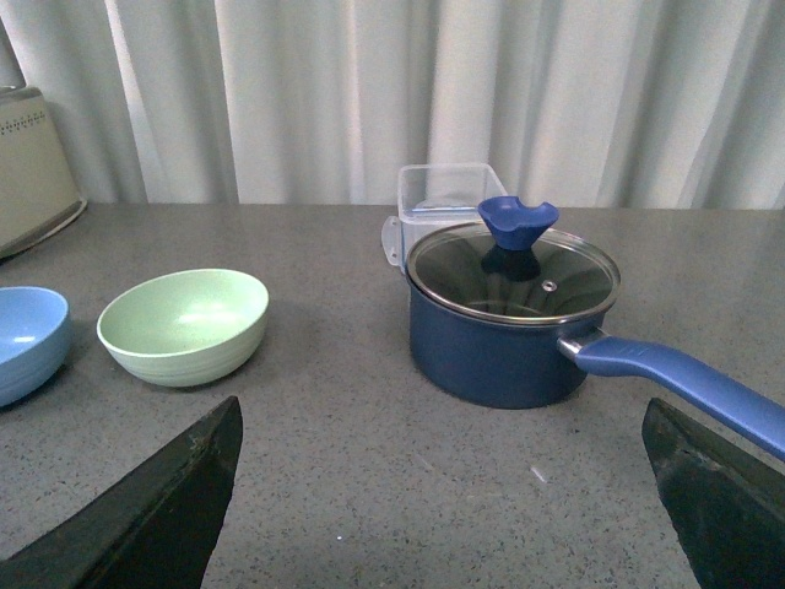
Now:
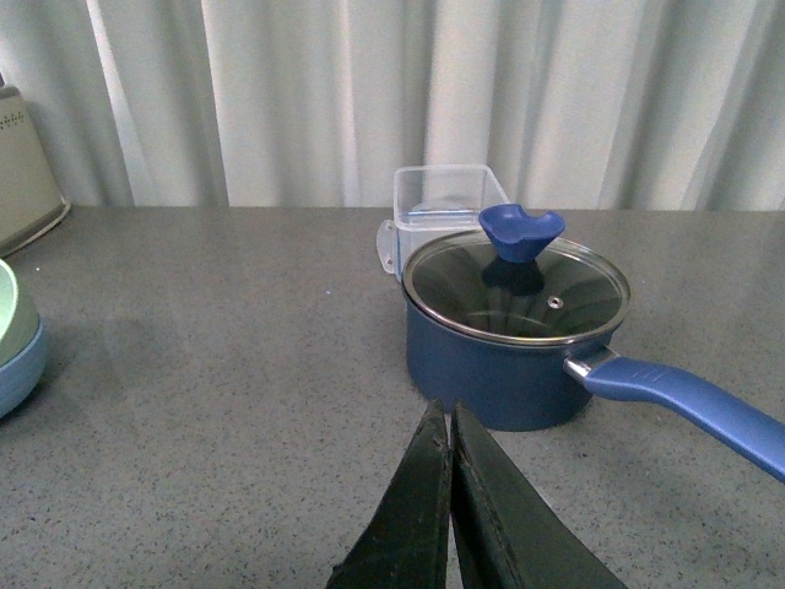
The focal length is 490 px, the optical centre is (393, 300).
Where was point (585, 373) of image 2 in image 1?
[577, 351]
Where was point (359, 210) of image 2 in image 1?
[365, 207]
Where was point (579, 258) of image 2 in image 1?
[574, 248]
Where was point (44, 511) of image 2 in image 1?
[73, 475]
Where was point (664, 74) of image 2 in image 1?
[660, 76]
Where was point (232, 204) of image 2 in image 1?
[242, 201]
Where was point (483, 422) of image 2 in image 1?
[482, 400]
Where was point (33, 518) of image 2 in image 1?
[64, 481]
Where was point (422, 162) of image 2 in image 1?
[426, 161]
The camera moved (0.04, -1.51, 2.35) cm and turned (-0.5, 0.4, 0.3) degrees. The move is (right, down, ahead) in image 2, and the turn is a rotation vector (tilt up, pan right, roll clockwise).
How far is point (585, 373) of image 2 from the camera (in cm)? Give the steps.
Same point in image 1: (577, 351)
Lens distortion: small
Corrected for the turn = (577, 351) rotated by (0.5, -0.4, -0.3) degrees = (573, 346)
Parallax in y = 346 - 373 = -27 px
Pixels from centre = 346 - 300 = 46 px
Depth = (focal length * move down - pixels from centre * move ahead) / parallax = (490 * (-1.51) - 46 * 2.35) / (-27) = (-739.9 - 108.1) / (-27) = -848 / (-27) = 31.4 cm
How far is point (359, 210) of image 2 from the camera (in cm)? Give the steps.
Same point in image 1: (365, 207)
Lens distortion: small
Corrected for the turn = (365, 207) rotated by (0.5, -0.4, -0.3) degrees = (361, 203)
Parallax in y = 203 - 210 = -7 px, too small to triangulate
Estimated depth ≈ 76.0 cm
